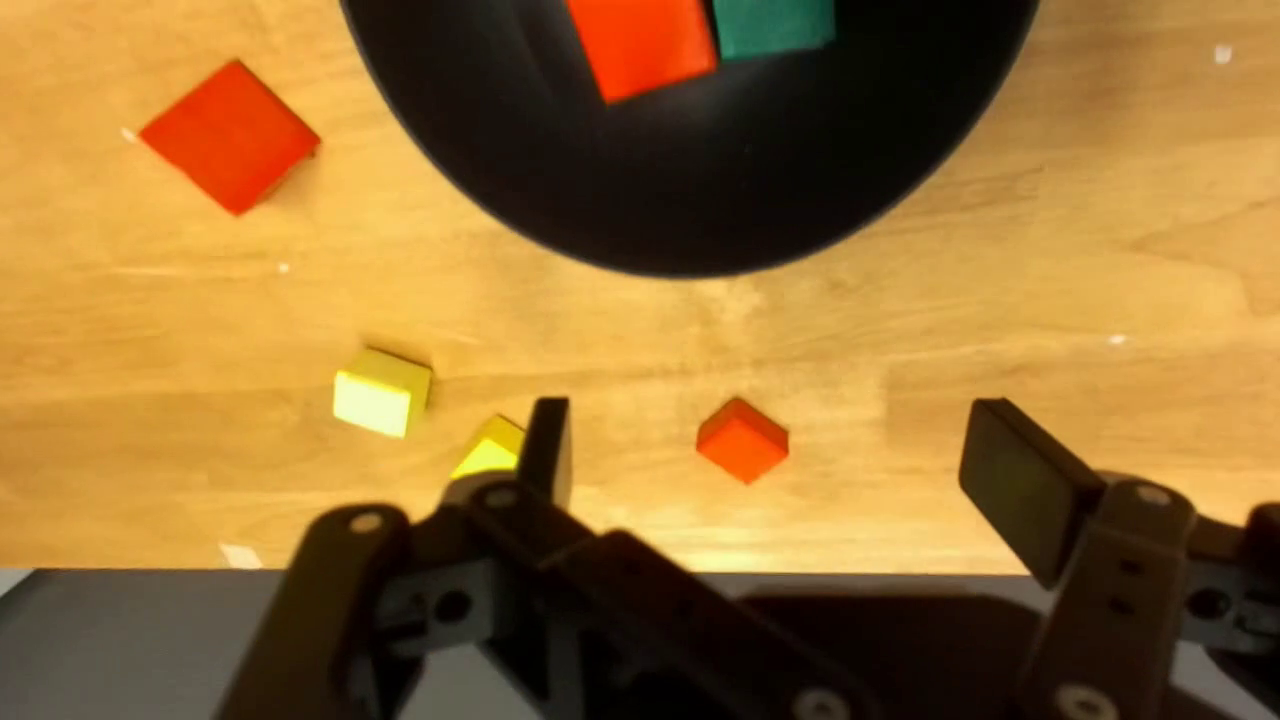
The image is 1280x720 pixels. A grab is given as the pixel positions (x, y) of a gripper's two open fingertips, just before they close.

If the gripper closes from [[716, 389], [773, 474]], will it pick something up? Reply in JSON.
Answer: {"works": true}

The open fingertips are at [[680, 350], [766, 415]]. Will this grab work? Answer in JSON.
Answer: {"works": false, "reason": "finger_hits_object"}

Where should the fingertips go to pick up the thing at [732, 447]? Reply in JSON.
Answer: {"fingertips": [[697, 401], [786, 463]]}

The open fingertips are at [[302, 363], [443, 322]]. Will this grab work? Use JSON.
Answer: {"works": false, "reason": "slips"}

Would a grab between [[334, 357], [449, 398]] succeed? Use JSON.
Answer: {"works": true}

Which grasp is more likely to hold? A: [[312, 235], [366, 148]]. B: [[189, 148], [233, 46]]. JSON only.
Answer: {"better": "B", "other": "misses"}

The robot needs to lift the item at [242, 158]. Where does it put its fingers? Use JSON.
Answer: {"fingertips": [[196, 46], [298, 208]]}

